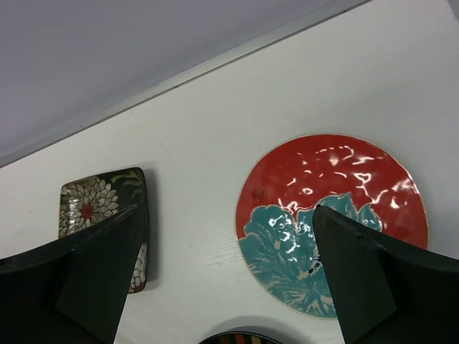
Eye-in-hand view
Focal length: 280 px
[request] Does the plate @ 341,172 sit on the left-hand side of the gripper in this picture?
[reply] no
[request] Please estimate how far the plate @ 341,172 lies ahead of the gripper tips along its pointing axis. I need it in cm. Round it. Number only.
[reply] 14
